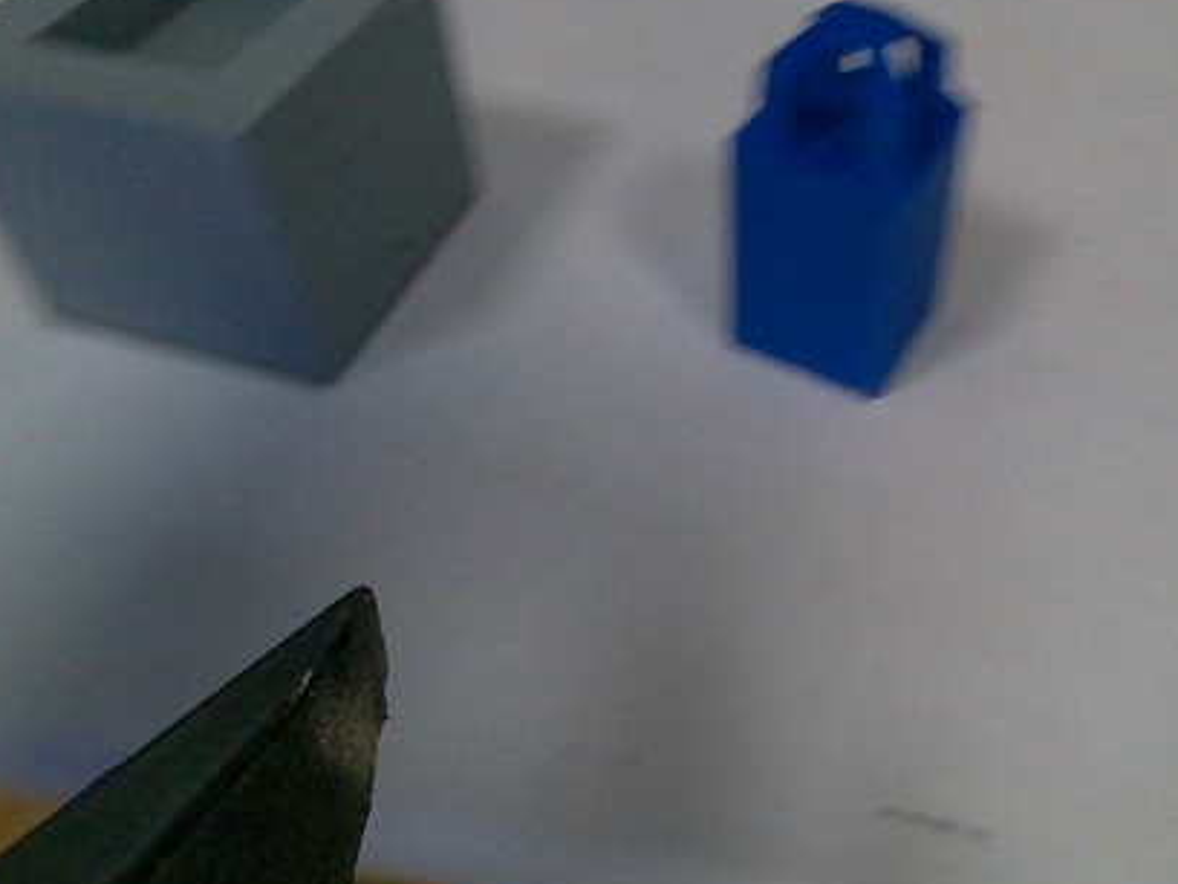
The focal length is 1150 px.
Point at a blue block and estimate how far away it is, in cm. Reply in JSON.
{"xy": [844, 163], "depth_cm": 26.3}
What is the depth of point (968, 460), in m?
0.290
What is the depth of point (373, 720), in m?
0.099
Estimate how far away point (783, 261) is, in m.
0.286
